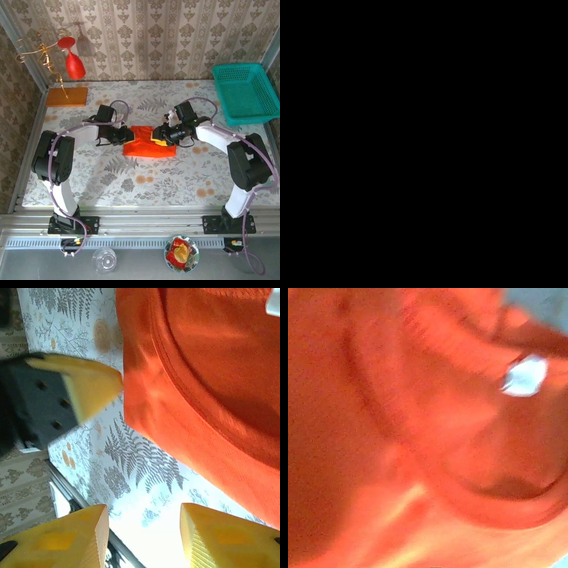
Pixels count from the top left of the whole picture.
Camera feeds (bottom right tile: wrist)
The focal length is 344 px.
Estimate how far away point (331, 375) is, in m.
0.102
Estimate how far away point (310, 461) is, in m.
0.102
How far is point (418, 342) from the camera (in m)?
0.116
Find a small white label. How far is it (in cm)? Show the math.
Position in the image: (525, 375)
Edges: (515, 397), (534, 357)
Apparent size = sqrt((534 - 515)^2 + (397 - 357)^2) = 44 px
True size ≈ 2.0 cm
Depth = focal length * true size / apparent size = 344 * 2.0 / 44 = 15.6 cm
